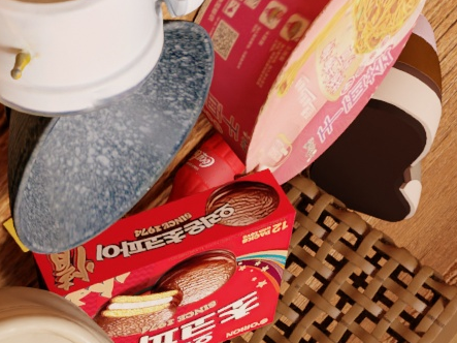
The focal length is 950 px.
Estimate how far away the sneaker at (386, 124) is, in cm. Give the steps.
Edges: (431, 26), (315, 185)
Actual size across the line of sight: about 18.3 cm
Apparent size = sqrt((431 - 315)^2 + (185 - 26)^2) = 197 px
Depth = focal length * actual size / apparent size = 950 * 18.3 / 197 = 88.2 cm
